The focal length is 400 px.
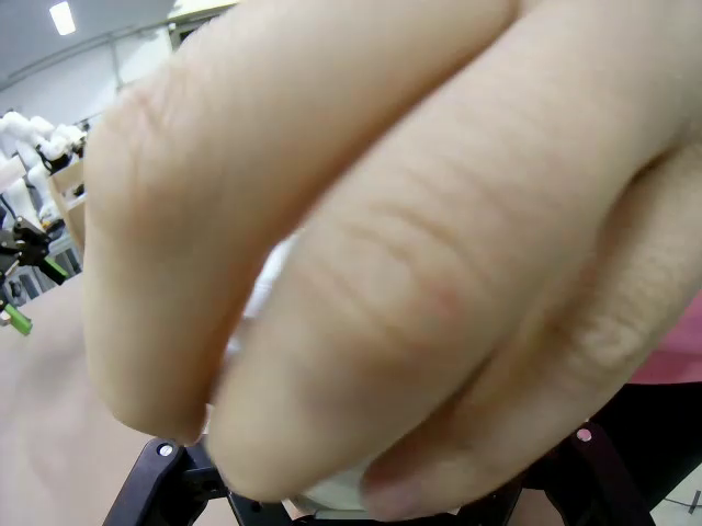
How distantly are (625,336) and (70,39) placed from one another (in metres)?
6.207

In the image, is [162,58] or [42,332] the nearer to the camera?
[42,332]

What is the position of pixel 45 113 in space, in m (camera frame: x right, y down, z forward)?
(-4.331, -2.238, 4.122)

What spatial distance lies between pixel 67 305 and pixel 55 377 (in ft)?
0.756

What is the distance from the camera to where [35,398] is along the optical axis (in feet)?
1.207

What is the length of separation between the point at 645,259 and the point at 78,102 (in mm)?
6320

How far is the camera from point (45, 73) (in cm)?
391.0

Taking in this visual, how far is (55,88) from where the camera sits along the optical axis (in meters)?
4.078

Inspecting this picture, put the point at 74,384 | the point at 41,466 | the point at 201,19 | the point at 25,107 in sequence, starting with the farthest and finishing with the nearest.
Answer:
1. the point at 201,19
2. the point at 25,107
3. the point at 74,384
4. the point at 41,466

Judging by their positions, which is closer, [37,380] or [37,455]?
[37,455]

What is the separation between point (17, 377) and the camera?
416 mm

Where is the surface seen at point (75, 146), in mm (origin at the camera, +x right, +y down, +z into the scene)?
(-1444, -654, 1659)

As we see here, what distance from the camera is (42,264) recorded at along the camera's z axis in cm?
39.1

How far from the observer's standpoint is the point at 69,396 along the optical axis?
0.363 metres

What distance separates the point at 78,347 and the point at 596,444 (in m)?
0.578

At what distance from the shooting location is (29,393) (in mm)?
376

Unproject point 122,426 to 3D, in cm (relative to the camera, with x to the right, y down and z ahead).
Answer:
(-21.7, 14.7, 31.4)

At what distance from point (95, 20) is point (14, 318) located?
220.07 inches

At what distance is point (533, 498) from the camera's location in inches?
7.66

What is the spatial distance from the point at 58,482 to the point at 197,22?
652.7 cm

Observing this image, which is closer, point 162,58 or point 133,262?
point 133,262

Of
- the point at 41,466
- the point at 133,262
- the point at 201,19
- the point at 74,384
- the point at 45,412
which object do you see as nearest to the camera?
the point at 133,262

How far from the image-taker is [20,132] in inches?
69.81
